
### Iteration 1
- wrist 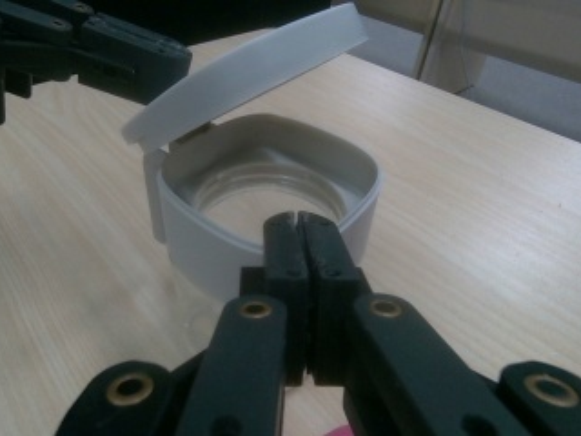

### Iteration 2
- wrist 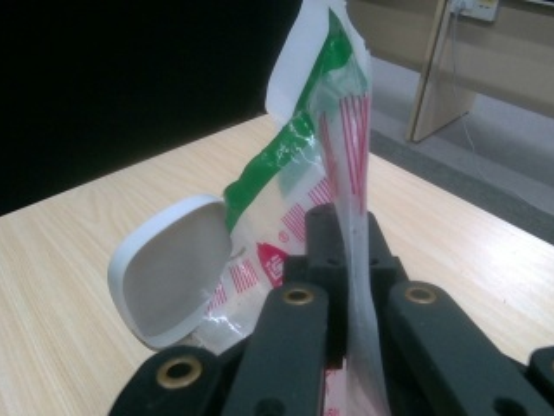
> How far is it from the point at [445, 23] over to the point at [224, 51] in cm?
Approximately 119.8 cm
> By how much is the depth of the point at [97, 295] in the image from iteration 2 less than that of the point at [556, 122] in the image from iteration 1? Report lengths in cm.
149.1 cm
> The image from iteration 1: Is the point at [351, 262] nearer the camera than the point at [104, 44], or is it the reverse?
The point at [351, 262]
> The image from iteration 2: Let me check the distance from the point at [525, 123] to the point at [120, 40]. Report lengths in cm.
Approximately 220.6 cm
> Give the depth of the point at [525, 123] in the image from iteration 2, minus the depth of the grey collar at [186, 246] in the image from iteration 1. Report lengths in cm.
191.2 cm
